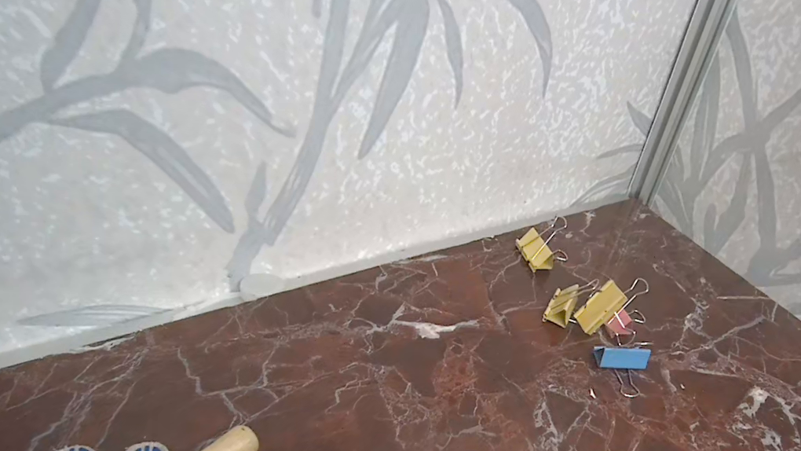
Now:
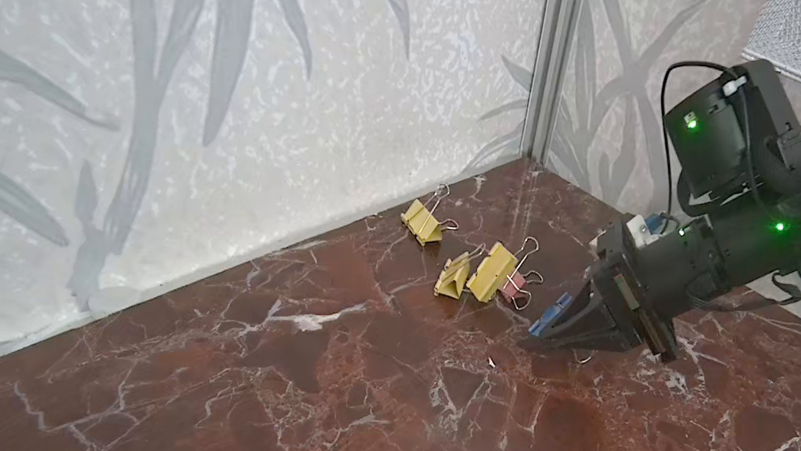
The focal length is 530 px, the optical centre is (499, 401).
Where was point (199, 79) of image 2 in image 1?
[366, 100]
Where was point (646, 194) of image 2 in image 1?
[751, 249]
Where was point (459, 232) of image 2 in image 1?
[568, 263]
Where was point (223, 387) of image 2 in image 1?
[351, 379]
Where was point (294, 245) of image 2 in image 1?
[418, 256]
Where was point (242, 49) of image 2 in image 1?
[406, 77]
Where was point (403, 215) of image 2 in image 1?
[518, 241]
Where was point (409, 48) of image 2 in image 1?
[546, 87]
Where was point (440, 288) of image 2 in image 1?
[549, 315]
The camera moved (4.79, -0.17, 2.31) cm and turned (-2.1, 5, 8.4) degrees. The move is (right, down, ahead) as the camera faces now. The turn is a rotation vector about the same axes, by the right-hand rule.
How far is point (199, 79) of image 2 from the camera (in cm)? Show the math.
In image 1: (366, 100)
Lens distortion: small, but non-square pixels can throw off triangulation
Estimated depth ≈ 43.6 cm
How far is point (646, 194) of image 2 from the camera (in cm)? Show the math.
In image 1: (751, 249)
Lens distortion: small, but non-square pixels can throw off triangulation
Estimated depth ≈ 74.7 cm
